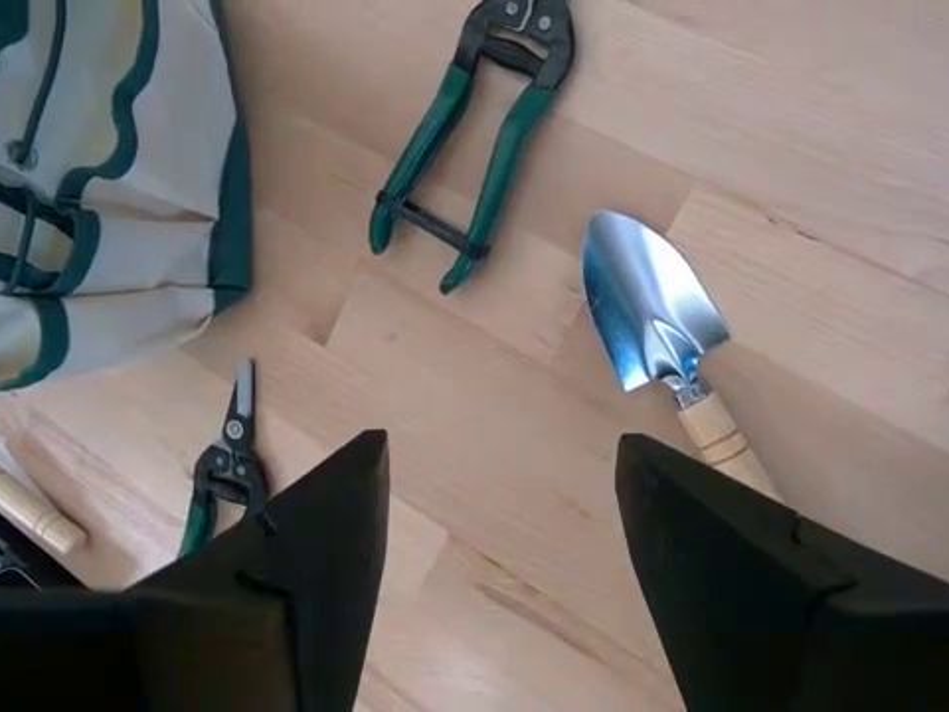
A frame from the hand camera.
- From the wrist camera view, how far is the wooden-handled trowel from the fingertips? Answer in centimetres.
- Approximately 15.7 cm
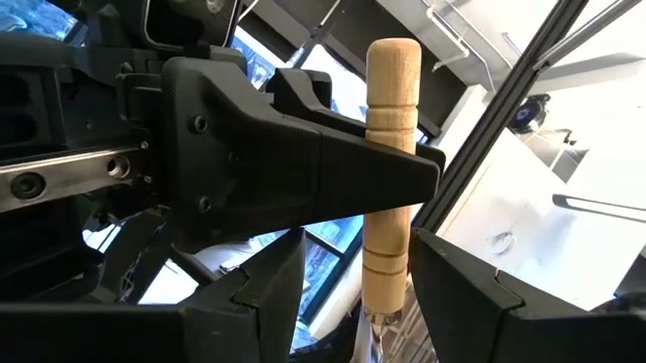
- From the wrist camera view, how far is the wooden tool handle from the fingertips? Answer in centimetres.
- Approximately 6.0 cm
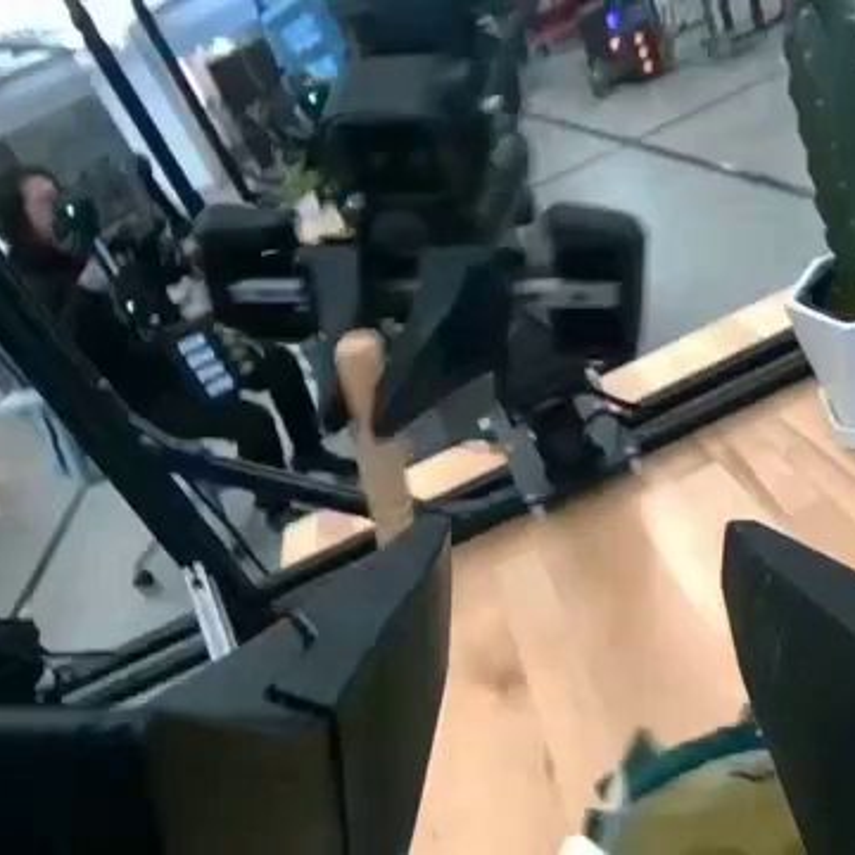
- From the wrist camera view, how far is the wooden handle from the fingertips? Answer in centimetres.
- Approximately 18.0 cm
